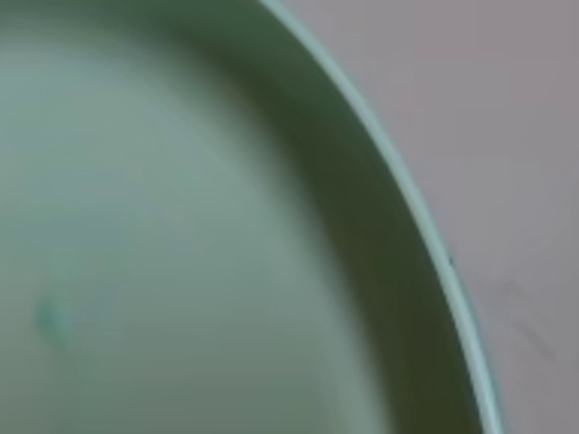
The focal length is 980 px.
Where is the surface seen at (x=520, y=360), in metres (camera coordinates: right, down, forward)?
(0.122, 0.075, 0.503)

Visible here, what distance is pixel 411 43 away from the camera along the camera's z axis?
497mm

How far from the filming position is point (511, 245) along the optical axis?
49.3 centimetres

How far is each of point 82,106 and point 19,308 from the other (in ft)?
0.10

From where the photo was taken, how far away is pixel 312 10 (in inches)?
20.41

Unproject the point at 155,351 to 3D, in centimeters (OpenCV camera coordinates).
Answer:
(-1.7, 1.8, 13.8)

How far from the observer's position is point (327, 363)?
12.3 centimetres

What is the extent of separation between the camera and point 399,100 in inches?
19.89

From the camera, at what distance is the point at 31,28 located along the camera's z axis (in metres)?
0.15

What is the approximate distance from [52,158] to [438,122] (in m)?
0.37

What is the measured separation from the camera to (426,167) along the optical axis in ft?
1.66

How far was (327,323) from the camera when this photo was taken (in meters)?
0.12

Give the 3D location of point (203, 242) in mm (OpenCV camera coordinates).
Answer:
(-10, 3, 135)

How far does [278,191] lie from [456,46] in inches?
14.80

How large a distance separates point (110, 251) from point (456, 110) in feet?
1.21

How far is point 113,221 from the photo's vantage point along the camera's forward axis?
0.14 metres
